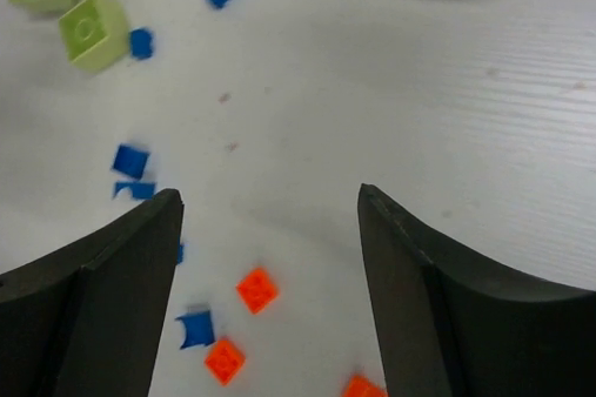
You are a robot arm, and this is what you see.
Query: Is the lime-green brick at (93, 28) neither right of the centre nor in the exact middle of the photo?
Result: yes
Query: Were the photo reflected across its horizontal midline, where would the lime-green brick at (93, 28) end up, left or right?
Result: left
